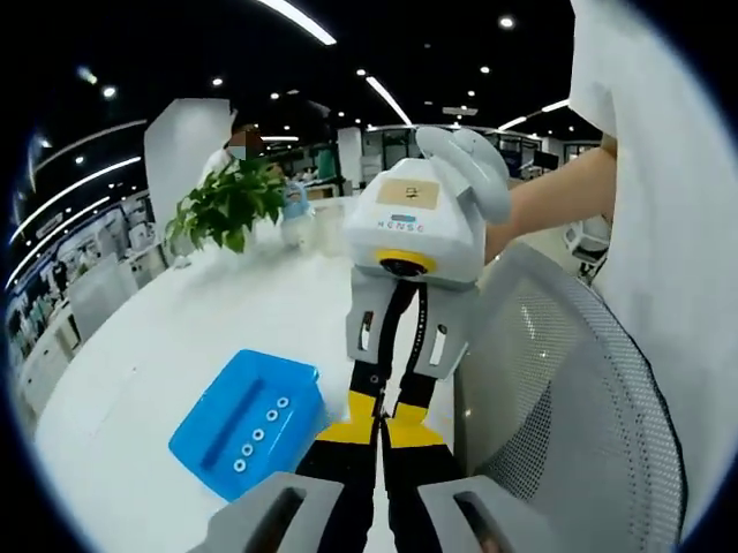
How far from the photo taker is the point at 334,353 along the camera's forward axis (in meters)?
0.335

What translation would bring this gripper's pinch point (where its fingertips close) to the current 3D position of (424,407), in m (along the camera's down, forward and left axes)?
(0.010, 0.028, -0.024)

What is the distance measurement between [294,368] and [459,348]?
0.185m

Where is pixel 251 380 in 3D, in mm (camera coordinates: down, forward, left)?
(105, 272, 170)

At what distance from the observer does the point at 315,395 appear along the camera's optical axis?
0.240 m

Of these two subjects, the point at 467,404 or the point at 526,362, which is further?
the point at 467,404

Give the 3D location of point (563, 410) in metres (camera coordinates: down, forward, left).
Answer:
(0.101, 0.159, -0.164)

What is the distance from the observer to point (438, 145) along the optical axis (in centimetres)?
8.8

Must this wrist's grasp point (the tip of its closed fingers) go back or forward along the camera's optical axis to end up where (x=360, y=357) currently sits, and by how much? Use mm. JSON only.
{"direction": "forward", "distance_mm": 41}

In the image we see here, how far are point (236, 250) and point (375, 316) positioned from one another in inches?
23.08

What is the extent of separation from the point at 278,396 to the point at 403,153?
5659 mm

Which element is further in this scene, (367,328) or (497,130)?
(497,130)

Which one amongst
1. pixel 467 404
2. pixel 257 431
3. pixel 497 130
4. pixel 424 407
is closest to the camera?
pixel 424 407

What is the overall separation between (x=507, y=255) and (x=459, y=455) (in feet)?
0.846

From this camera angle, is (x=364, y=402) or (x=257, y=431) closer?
(x=364, y=402)

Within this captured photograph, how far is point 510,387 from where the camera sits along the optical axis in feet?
0.766

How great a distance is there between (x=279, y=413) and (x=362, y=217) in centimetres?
25.2

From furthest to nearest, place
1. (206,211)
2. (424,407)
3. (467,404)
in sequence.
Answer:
1. (206,211)
2. (467,404)
3. (424,407)

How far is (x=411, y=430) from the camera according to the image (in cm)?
9.4

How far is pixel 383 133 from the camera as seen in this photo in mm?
4466

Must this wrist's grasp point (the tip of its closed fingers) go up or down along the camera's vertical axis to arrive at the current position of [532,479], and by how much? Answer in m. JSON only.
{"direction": "down", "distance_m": 0.113}

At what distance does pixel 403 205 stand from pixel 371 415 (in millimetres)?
128

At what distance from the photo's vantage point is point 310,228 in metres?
0.672

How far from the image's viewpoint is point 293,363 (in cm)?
25.0

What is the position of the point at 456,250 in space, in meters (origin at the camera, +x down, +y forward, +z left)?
(-0.020, 0.092, -0.029)

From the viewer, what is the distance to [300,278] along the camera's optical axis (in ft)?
1.778

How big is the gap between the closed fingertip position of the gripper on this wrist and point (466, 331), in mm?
67
